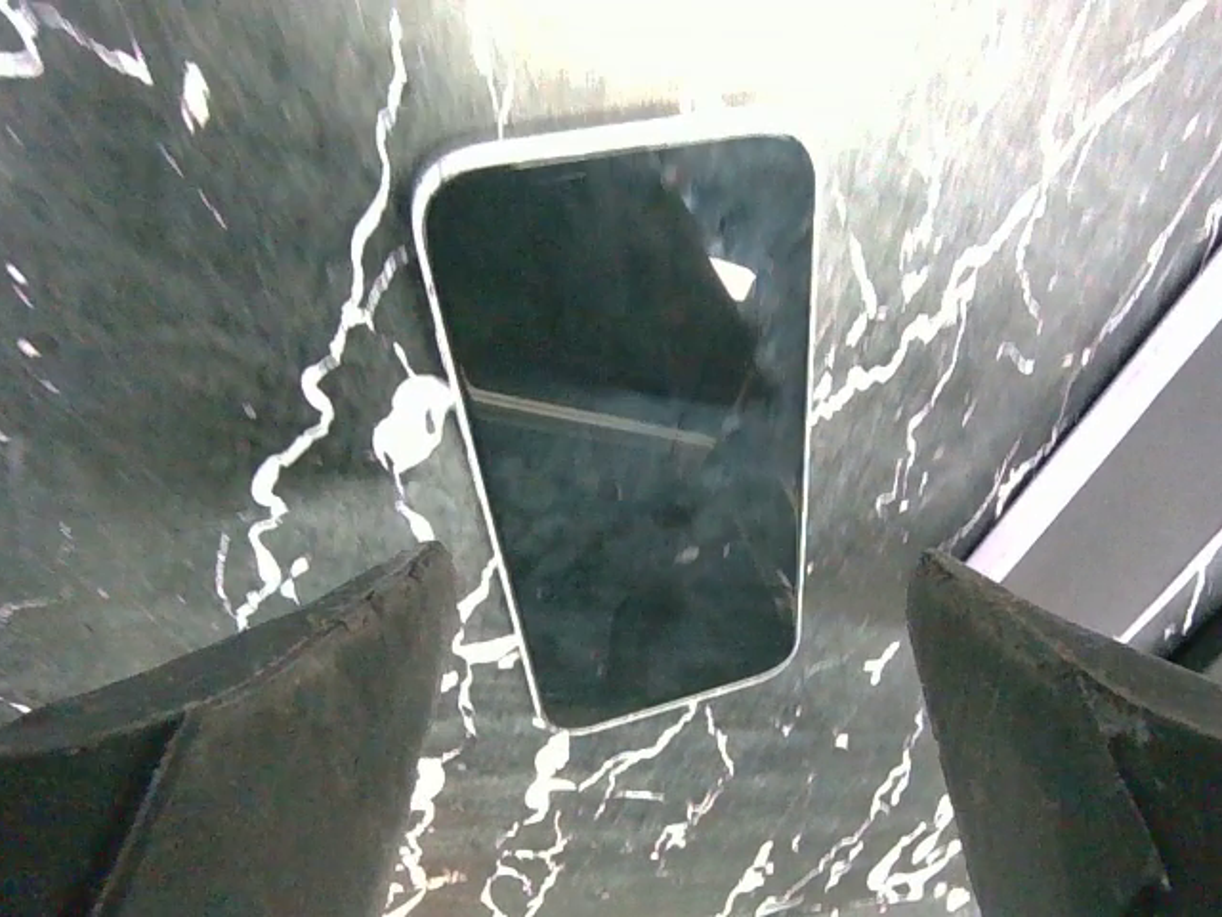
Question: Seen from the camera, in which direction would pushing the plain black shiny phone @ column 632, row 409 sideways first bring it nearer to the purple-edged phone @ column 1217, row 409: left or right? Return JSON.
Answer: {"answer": "right"}

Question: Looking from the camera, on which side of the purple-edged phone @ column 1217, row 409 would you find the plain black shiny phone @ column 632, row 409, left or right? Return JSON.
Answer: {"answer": "left"}

